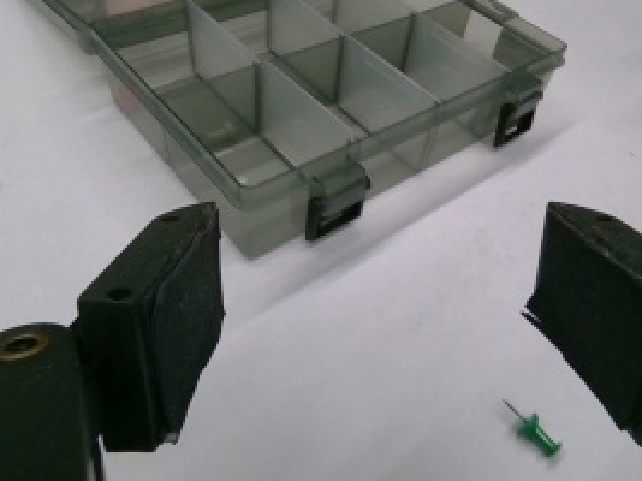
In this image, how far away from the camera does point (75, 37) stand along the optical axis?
25.4cm

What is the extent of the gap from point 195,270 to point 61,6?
28.2cm

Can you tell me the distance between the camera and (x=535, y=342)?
196 mm

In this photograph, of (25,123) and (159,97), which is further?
(25,123)

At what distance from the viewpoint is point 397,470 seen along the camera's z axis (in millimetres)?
163

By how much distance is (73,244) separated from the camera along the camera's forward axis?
0.209 meters

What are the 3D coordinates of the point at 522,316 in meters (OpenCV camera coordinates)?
(0.080, 0.030, 0.203)

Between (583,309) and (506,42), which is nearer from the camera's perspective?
(583,309)

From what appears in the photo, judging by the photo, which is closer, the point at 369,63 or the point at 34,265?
the point at 34,265

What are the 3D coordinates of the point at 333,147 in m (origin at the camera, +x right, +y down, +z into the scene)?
(0.005, -0.037, 0.211)

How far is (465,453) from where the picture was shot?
16.7cm

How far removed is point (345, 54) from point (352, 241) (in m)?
0.097

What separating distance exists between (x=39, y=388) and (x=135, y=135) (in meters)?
0.207

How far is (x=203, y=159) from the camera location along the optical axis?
0.624 feet

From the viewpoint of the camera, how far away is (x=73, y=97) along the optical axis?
0.880 feet

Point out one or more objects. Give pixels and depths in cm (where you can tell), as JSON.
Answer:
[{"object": "box", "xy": [321, 85]}, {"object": "pin", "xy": [539, 434], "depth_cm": 17.1}]

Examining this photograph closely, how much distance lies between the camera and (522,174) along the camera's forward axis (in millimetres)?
258
